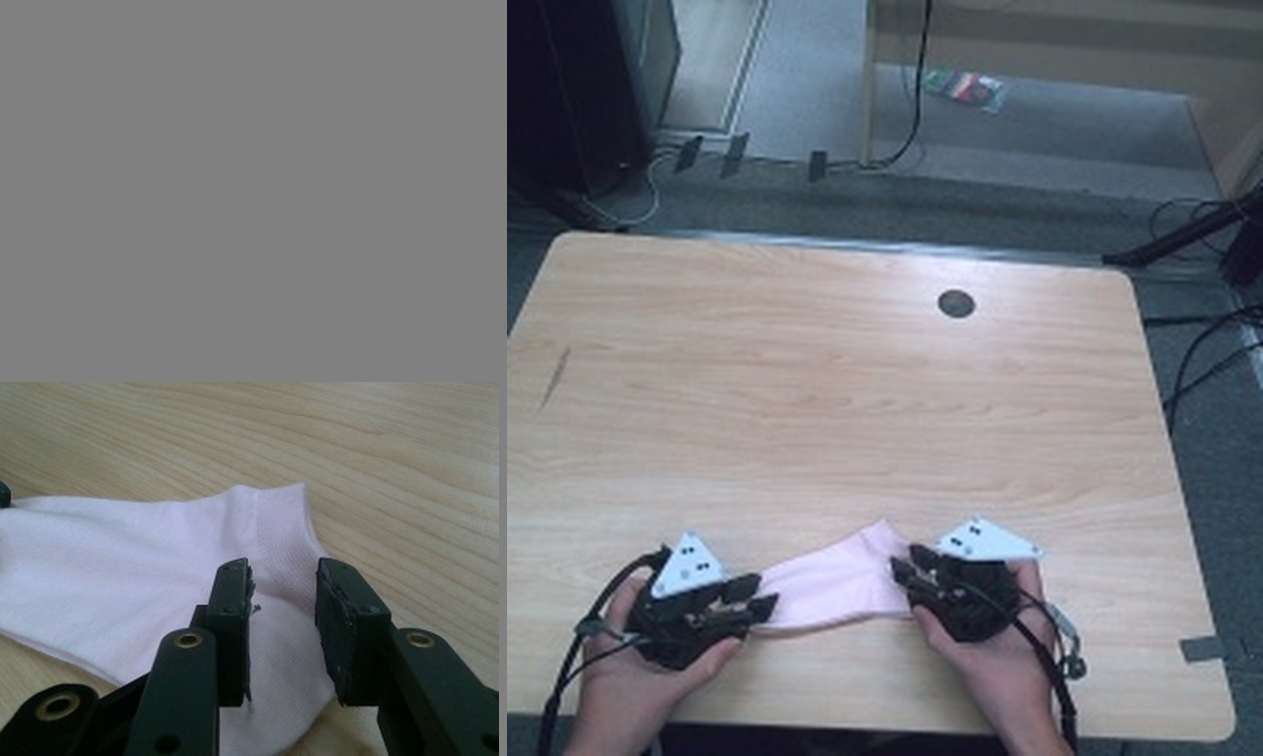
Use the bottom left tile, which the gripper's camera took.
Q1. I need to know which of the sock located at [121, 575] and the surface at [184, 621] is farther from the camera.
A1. sock located at [121, 575]

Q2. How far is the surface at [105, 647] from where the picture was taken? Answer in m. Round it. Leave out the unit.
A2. 0.10

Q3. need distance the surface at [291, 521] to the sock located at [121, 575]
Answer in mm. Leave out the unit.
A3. 64

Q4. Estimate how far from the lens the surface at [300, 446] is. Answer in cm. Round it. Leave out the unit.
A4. 17

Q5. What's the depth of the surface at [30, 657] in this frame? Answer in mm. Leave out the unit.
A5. 124

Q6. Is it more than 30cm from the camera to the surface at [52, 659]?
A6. no

